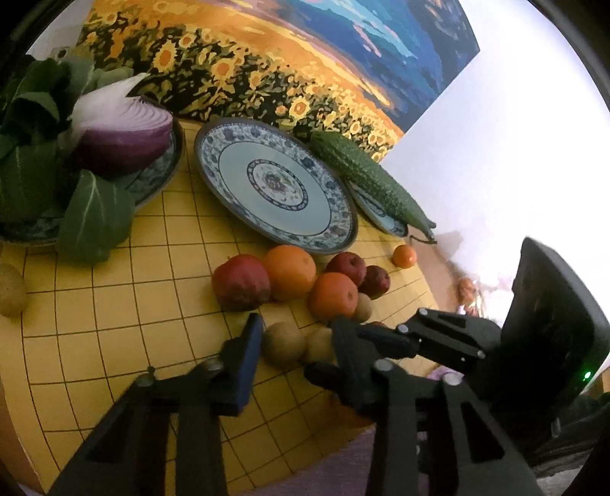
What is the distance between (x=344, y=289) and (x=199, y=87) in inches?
9.21

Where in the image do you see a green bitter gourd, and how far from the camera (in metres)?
(374, 183), 0.280 metres

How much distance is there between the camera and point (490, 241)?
434 mm

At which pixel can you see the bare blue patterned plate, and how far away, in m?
[336,229], 0.221 m

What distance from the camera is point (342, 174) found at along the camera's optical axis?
277 mm

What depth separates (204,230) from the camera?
0.144 m

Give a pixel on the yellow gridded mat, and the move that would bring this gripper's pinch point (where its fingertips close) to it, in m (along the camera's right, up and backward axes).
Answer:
(114, 305), offset (-0.088, 0.012, 0.042)

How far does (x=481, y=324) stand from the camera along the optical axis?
13.4cm

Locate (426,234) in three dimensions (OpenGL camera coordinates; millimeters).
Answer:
(232, 45, -365)

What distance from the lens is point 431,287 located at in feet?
1.125

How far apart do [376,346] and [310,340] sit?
0.139 feet

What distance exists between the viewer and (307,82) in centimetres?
21.6

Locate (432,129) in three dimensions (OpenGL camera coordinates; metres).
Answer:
(0.266, 0.251, -0.341)

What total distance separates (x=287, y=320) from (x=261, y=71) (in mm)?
243

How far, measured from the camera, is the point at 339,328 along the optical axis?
107mm

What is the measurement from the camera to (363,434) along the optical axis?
0.415ft

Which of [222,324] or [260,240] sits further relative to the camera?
[260,240]

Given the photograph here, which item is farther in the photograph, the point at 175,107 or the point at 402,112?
the point at 402,112

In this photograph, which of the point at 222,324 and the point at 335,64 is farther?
the point at 335,64

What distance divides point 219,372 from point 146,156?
0.363 feet
